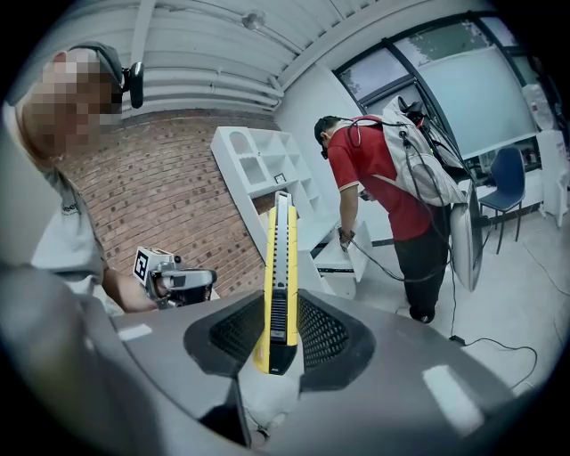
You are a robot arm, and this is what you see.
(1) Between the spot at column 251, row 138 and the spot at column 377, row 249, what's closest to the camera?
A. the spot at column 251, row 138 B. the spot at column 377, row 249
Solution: A.
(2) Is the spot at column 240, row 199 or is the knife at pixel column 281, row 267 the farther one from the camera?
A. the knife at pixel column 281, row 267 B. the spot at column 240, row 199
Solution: B.
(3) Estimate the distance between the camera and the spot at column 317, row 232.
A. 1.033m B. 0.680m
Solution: A.
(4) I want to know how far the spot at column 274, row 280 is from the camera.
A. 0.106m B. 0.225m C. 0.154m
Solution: A.
